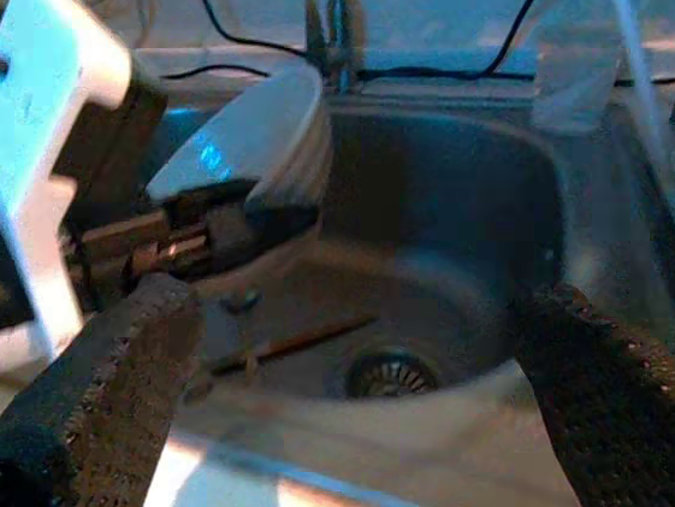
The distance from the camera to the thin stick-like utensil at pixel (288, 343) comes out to 45.7 cm.
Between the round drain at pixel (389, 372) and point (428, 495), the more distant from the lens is the round drain at pixel (389, 372).
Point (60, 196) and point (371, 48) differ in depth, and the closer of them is point (60, 196).
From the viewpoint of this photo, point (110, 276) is 14.3 cm away.
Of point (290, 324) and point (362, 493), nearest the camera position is point (362, 493).
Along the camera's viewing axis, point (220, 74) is 58.5 cm out.
